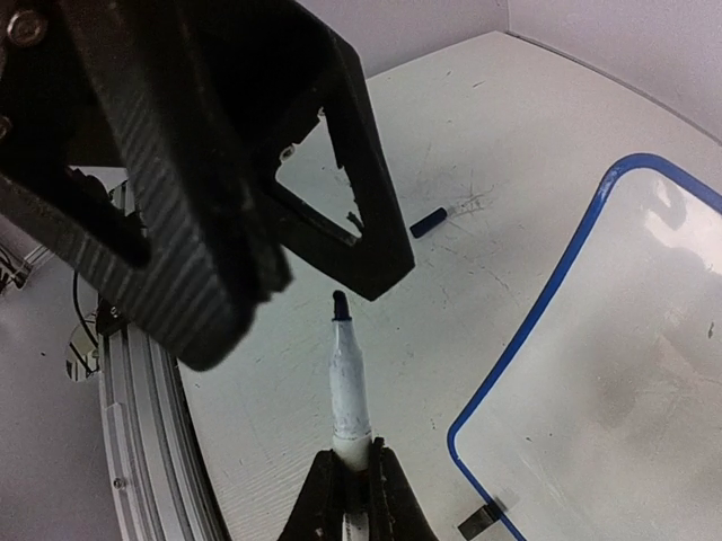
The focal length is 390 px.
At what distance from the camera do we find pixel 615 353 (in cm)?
13.7

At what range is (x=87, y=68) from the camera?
0.040m

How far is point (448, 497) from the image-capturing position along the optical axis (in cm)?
23.2

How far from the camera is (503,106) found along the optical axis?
1.544ft

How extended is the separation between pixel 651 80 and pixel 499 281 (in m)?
0.464

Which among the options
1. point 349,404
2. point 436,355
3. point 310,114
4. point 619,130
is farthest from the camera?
point 619,130

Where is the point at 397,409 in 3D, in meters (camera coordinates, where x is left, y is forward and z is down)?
(-0.034, 0.282, 0.105)

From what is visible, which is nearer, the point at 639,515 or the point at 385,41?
the point at 639,515

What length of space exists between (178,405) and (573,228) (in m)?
0.413

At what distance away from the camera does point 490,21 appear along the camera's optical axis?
25.71 inches

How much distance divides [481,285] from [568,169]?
0.187 metres

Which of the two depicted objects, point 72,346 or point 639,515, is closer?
point 639,515

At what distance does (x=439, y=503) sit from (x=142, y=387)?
0.962ft

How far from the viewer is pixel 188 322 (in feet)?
0.156

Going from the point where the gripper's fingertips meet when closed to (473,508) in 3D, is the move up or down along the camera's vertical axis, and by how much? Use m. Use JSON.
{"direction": "down", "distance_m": 0.111}

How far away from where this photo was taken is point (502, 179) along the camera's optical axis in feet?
1.285

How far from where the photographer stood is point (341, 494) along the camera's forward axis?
8.3cm

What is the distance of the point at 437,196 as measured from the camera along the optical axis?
40.1 cm

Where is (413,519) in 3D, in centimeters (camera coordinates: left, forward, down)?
(-1.1, 6.3, 4.7)

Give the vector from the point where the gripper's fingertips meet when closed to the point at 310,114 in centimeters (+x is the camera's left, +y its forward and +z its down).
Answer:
(1.5, 1.9, -10.0)

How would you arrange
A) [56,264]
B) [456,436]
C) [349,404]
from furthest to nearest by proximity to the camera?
[56,264]
[456,436]
[349,404]

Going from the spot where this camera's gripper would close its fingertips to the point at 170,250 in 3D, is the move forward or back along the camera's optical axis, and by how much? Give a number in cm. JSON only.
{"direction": "back", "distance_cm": 4.9}

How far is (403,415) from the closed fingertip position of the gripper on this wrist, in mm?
196

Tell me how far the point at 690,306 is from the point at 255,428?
307 millimetres

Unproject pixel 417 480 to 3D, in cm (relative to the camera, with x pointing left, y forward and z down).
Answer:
(-4.6, 24.5, 14.8)

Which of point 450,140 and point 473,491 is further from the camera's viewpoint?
point 450,140

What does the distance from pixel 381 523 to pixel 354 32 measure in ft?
2.210
